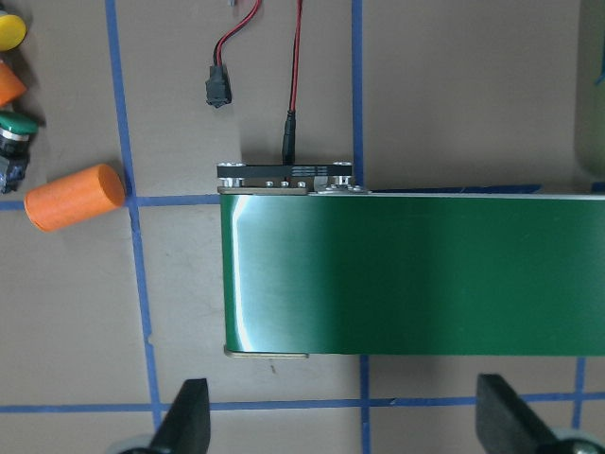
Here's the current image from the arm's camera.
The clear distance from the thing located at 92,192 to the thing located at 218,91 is 11.6 cm.
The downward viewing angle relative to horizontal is 79°.
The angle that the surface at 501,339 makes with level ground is 4°.
